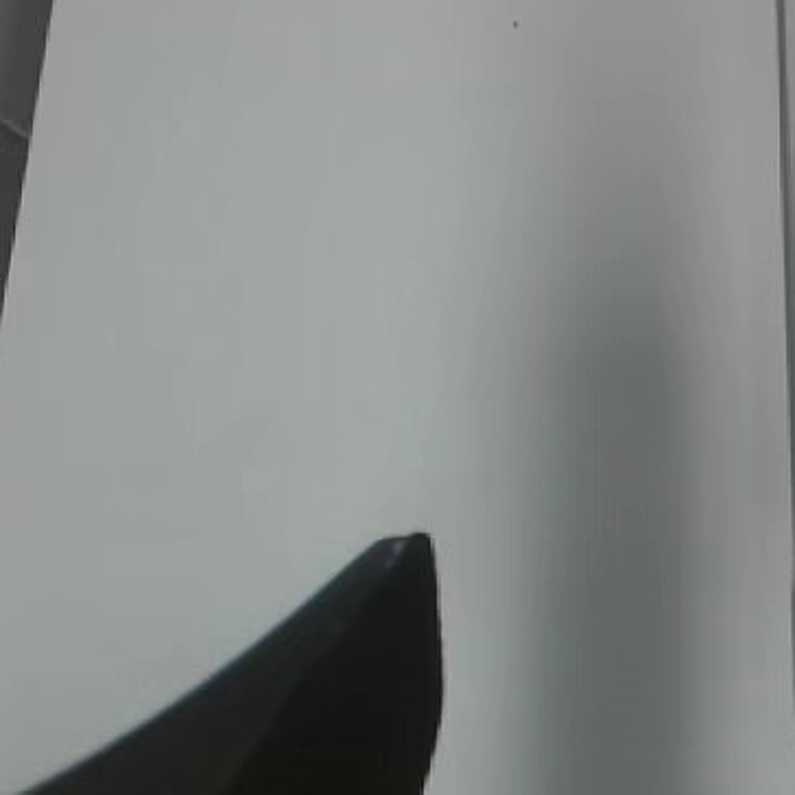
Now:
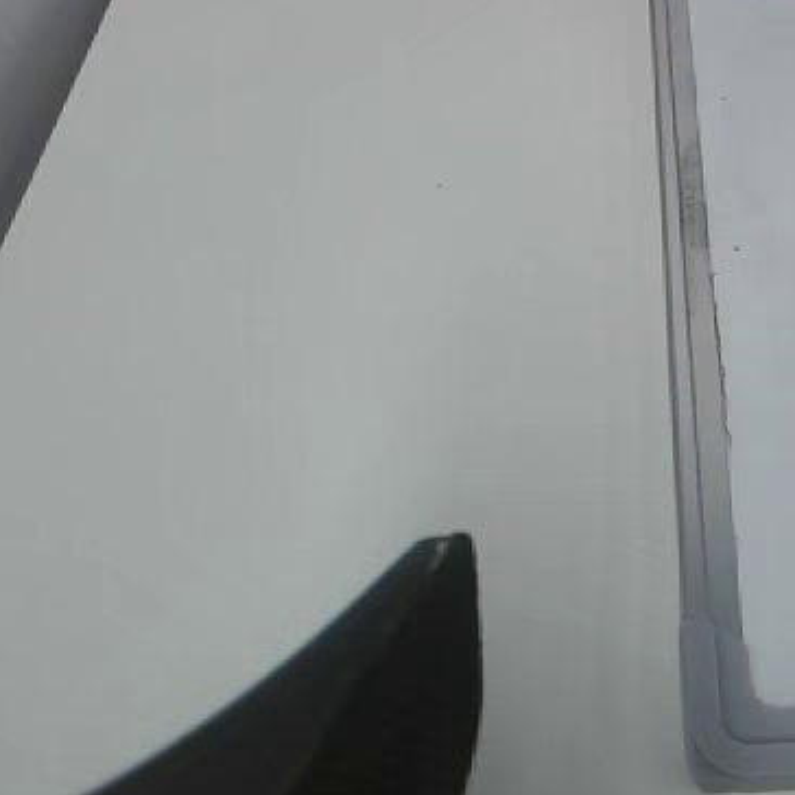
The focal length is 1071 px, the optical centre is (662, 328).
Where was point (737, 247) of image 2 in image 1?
out of view
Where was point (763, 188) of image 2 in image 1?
out of view
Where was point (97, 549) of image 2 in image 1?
[200, 493]
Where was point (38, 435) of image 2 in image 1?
[117, 357]
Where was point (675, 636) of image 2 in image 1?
[790, 622]
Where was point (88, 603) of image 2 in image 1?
[201, 553]
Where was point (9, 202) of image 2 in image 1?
[30, 15]
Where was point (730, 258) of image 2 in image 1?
out of view
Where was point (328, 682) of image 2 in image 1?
on the gripper
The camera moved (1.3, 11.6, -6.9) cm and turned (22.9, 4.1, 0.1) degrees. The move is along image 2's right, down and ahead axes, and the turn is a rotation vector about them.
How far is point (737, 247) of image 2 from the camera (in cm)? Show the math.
Match in image 1: out of view, so can't triangulate
Estimated depth ~ 43.5 cm
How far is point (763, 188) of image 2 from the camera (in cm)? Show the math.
Match in image 1: out of view, so can't triangulate
Estimated depth ~ 45.4 cm
